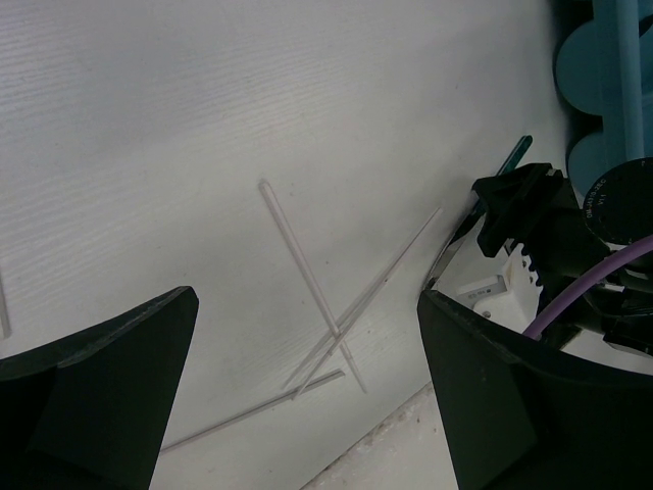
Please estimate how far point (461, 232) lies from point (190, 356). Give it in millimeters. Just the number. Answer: 296
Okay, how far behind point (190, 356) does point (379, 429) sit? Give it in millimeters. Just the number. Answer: 122
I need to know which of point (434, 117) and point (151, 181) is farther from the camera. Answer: point (434, 117)
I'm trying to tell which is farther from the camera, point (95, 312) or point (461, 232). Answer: point (461, 232)
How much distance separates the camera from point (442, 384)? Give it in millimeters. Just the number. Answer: 124
